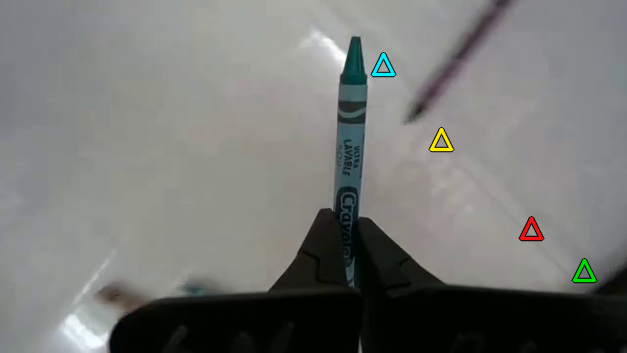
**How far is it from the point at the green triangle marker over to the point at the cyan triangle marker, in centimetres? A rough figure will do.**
About 18 cm.

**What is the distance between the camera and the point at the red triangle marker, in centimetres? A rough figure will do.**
About 20 cm.

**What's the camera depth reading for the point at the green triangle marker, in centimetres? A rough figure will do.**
About 20 cm.

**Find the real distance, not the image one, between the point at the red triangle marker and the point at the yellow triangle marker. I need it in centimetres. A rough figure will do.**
About 8 cm.

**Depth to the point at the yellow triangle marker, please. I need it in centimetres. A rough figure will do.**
About 19 cm.

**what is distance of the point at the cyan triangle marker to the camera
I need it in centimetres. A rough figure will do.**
About 19 cm.

